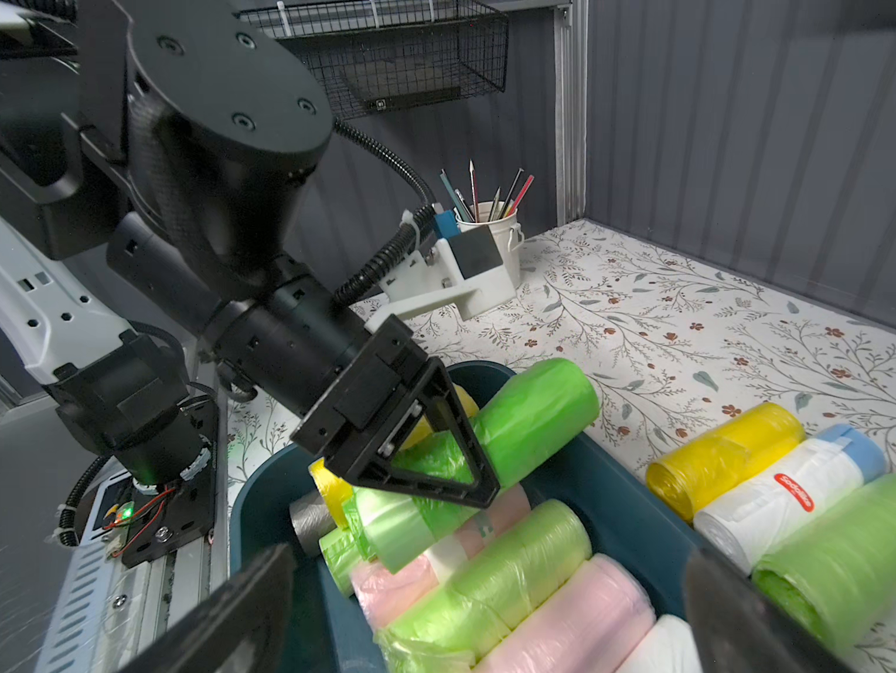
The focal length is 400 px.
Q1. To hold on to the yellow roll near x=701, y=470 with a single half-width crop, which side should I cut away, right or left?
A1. left

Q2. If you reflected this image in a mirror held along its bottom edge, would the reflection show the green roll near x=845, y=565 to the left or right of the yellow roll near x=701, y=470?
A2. right

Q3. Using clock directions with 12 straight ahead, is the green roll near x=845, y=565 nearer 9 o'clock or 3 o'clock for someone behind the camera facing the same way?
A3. 3 o'clock

